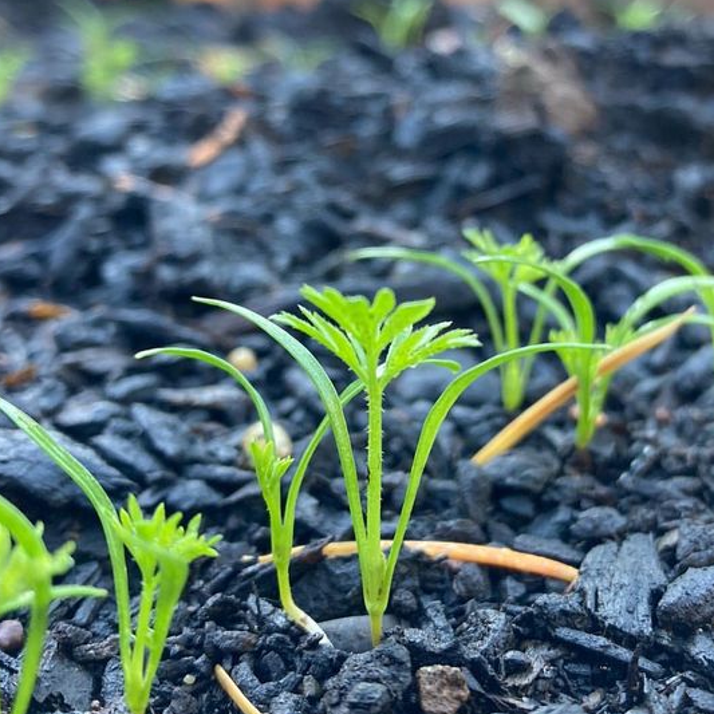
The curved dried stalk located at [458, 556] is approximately 2 millimetres in width.
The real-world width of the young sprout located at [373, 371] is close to 22 millimetres.
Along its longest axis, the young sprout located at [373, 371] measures 33 millimetres.
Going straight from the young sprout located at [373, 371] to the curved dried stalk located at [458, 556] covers 30 millimetres.
